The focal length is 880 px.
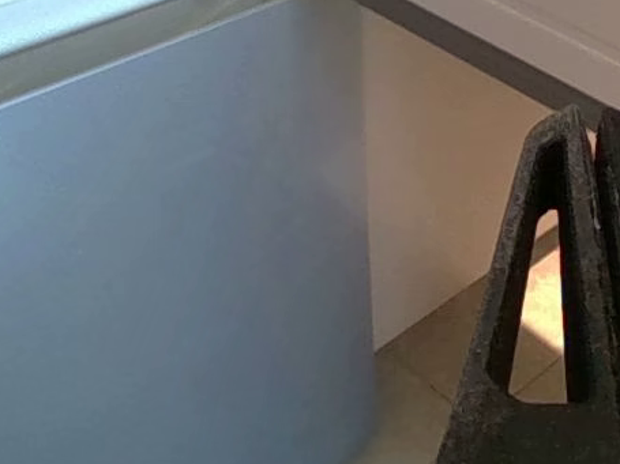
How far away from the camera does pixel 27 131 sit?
72.9 cm

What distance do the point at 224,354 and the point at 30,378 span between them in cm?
21.4

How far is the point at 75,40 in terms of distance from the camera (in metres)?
0.764

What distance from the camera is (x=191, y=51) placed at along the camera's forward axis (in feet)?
2.553

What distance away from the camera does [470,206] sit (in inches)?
52.09

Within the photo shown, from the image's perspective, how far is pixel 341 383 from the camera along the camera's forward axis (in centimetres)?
120.2

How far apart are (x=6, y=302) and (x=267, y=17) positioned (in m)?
0.323

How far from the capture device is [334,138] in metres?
0.943

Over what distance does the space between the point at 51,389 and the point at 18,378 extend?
0.129 feet

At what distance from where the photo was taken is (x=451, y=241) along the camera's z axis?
134.5 centimetres

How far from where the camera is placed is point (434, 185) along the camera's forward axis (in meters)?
1.217

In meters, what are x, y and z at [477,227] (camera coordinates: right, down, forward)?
(0.262, -0.007, 1.381)

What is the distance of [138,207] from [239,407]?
1.127ft

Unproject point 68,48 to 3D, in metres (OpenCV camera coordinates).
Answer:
(-0.188, -0.149, 0.755)

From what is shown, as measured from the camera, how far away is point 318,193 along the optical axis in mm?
969

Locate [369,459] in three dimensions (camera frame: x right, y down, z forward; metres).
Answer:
(0.091, 0.334, 1.346)

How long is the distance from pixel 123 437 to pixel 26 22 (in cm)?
44.5

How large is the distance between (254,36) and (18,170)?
22.1 centimetres
